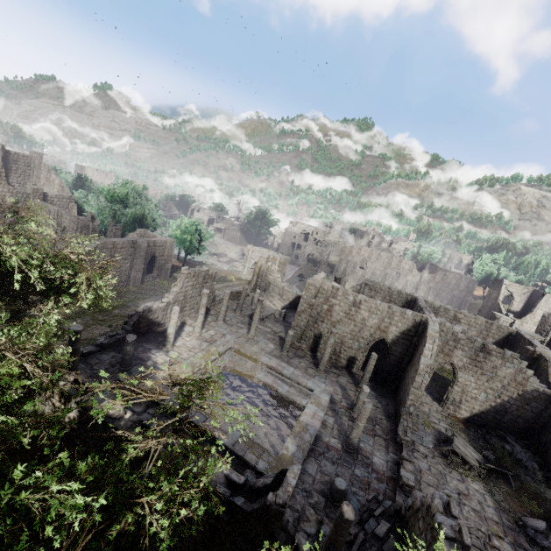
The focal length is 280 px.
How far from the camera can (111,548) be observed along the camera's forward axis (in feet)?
12.7

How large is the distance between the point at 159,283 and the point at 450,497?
117 feet

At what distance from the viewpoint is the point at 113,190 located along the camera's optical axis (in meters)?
51.4

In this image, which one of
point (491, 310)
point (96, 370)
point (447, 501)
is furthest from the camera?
point (491, 310)

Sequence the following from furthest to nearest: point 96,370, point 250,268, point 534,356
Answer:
point 250,268 → point 534,356 → point 96,370

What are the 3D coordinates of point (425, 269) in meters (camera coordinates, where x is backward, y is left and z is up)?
(-67.60, -36.30, 1.42)

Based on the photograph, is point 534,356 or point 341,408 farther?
point 534,356

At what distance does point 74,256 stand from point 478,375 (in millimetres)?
27049

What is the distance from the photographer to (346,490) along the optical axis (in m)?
13.7

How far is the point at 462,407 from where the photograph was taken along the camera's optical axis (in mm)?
22475

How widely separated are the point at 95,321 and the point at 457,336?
30.5 metres

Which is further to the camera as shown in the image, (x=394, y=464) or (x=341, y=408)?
(x=341, y=408)

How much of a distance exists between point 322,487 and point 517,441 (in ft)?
53.3

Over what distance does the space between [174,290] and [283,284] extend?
1689 cm

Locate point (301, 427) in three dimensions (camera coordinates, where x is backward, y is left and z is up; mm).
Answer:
(-16506, -1557, -8910)

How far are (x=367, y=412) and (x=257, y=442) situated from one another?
245 inches

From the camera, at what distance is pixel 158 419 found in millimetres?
14742

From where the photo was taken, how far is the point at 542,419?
20.2m

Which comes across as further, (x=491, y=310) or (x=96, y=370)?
(x=491, y=310)

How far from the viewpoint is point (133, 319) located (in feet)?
67.4

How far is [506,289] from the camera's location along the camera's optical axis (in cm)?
3896

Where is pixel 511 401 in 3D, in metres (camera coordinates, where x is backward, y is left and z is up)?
(-21.11, -17.79, -9.53)

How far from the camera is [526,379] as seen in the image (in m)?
20.6
